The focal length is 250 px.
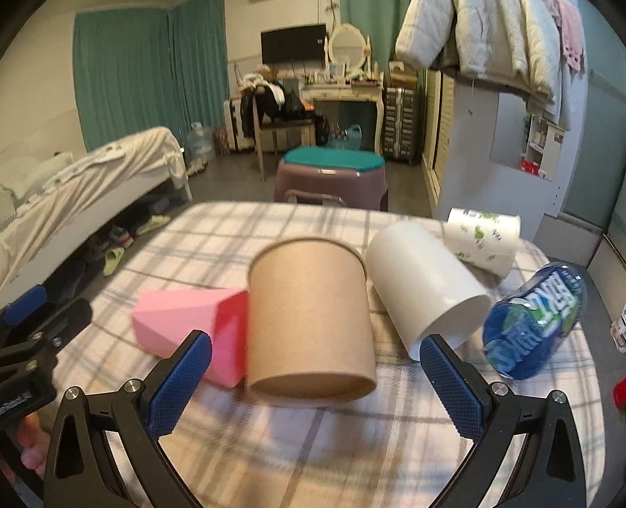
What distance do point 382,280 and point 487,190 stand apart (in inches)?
43.70

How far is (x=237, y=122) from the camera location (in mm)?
2364

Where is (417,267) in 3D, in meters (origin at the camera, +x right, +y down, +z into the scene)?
(0.072, 0.009, 0.161)

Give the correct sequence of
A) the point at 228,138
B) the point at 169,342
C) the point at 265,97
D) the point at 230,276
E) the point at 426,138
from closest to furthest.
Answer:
the point at 169,342 → the point at 230,276 → the point at 265,97 → the point at 426,138 → the point at 228,138

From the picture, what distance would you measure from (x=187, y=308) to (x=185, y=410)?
8.2 centimetres

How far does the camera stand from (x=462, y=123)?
0.812m

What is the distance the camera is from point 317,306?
12.6 centimetres

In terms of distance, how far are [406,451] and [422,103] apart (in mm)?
2387

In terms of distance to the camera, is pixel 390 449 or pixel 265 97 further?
pixel 265 97

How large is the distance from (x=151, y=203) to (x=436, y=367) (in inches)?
78.73

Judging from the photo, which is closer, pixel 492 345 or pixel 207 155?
pixel 492 345

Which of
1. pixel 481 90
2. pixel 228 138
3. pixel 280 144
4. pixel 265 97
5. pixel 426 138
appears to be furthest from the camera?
pixel 228 138

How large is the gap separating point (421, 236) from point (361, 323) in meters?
0.095

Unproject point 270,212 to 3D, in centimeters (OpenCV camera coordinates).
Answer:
(-6.2, -6.2, 36.3)

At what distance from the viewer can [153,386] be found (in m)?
0.062

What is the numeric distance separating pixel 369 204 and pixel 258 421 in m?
0.619

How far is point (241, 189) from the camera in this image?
1763 mm

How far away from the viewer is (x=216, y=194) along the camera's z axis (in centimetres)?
172.4

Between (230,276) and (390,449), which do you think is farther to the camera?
(230,276)

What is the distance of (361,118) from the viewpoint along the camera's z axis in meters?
2.080

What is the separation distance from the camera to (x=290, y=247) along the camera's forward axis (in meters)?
0.156

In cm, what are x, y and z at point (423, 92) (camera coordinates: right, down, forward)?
(98.3, -146.1, 174.8)

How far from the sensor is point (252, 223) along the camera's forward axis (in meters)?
0.343
